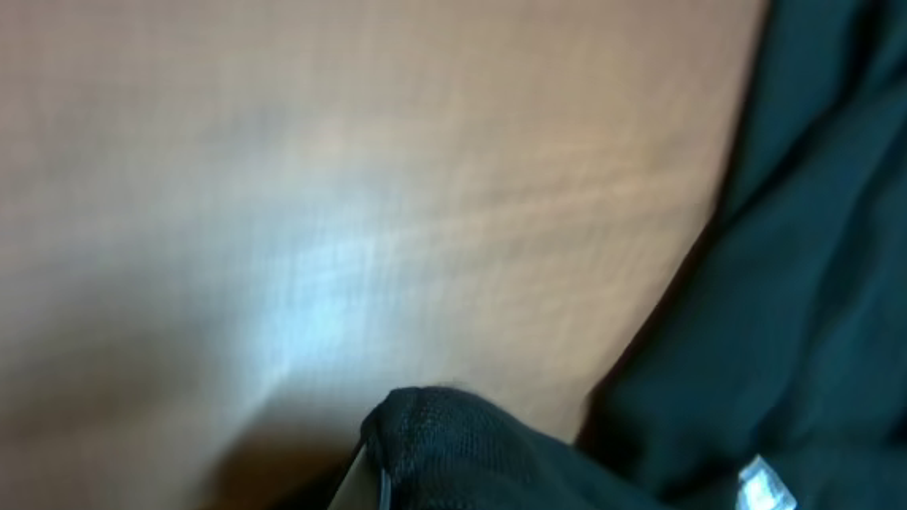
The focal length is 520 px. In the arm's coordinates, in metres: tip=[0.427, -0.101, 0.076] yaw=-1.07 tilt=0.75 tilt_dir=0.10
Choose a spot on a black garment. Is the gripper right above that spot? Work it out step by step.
Black garment: pixel (763, 370)
Spot straight below the gripper: (314, 441)
Offset right in the picture ≈ 0.174 m
Offset up in the picture ≈ 0.027 m
Picture right, in the arm's axes = (cos(yaw), sin(yaw)) = (cos(-1.07), sin(-1.07)) = (0.480, -0.877)
Picture up, in the arm's axes = (-sin(yaw), cos(yaw)) = (0.877, 0.480)
Move = offset right · picture right + offset up · picture up = 0.174 · (0.480, -0.877) + 0.027 · (0.877, 0.480) = (0.107, -0.140) m
Target = tip + move = (0.427, -0.101) + (0.107, -0.140) = (0.534, -0.241) m
Length of the move = √(0.107² + (-0.140)²) = 0.176 m
Lined up (within 0.02 m)? 0.176 ≥ 0.02, so no
